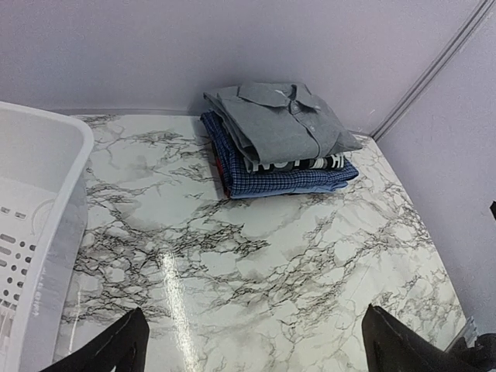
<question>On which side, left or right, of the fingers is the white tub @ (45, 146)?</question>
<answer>left</answer>
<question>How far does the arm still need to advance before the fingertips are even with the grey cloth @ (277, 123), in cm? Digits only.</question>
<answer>37.3</answer>
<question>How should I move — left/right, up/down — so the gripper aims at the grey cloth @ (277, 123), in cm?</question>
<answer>right: 4.0, up: 1.2</answer>
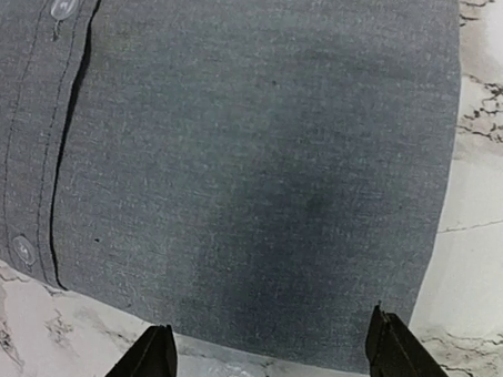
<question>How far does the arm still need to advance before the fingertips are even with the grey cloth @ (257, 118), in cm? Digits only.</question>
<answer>5.3</answer>
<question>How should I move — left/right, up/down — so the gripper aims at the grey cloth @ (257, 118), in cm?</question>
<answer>left: 0.1, up: 4.4</answer>
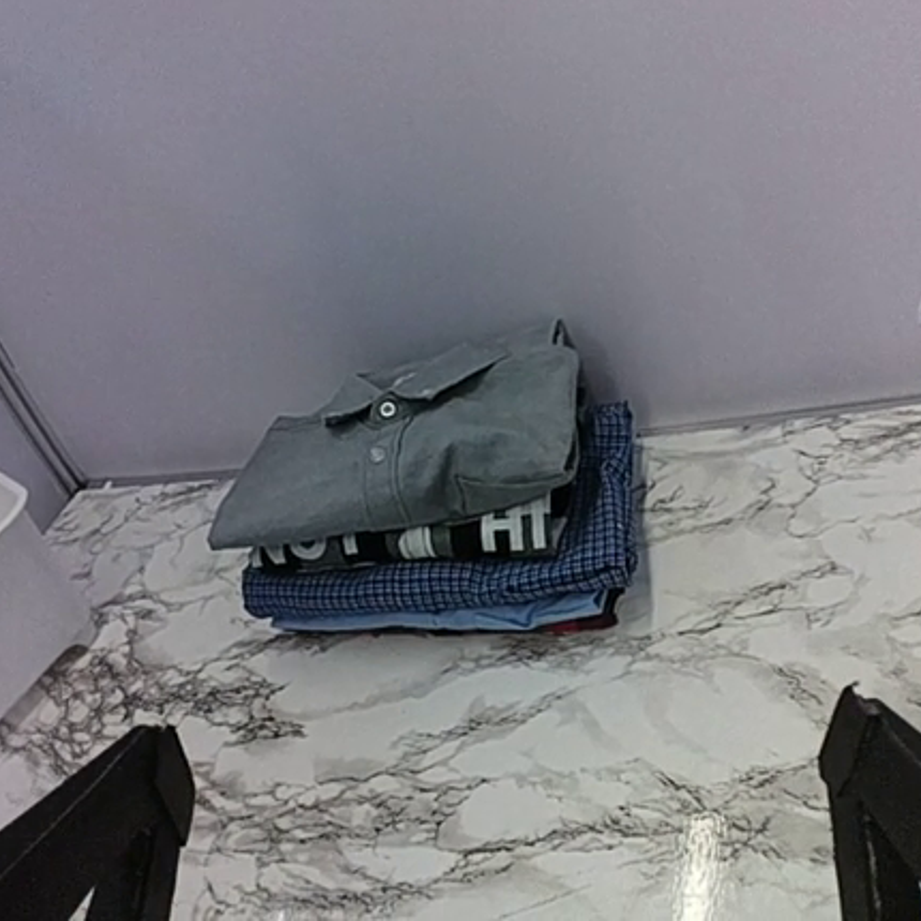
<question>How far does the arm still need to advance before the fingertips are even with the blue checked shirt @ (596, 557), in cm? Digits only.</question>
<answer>31.0</answer>
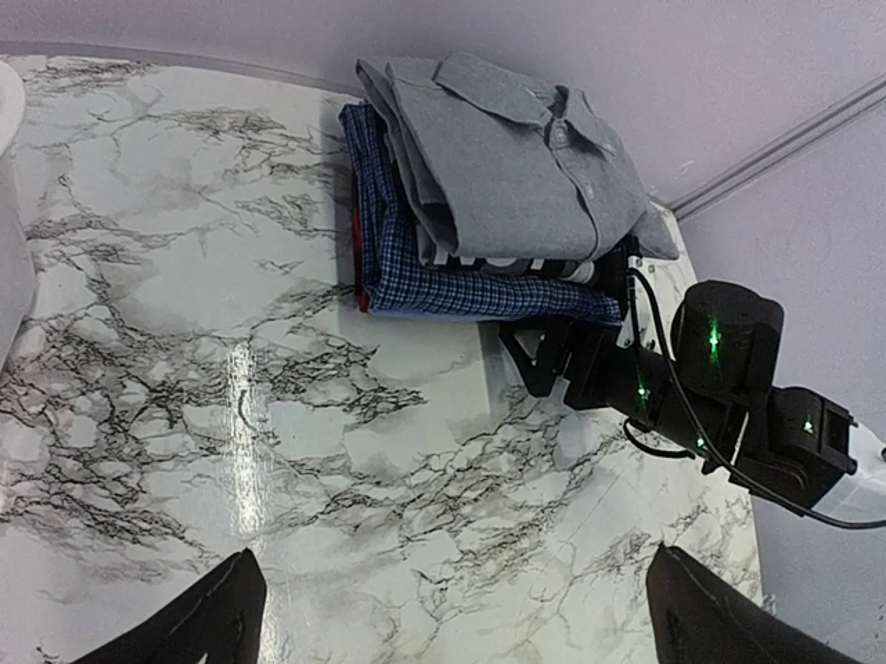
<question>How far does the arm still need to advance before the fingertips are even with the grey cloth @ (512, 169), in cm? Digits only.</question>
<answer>26.2</answer>
